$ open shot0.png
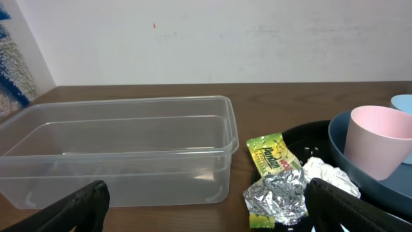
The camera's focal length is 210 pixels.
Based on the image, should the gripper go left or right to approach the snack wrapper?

right

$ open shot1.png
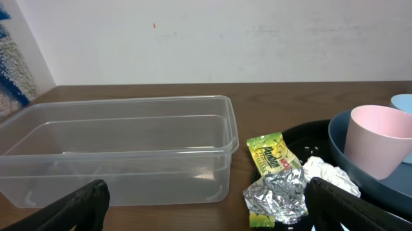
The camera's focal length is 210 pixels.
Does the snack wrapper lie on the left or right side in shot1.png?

right

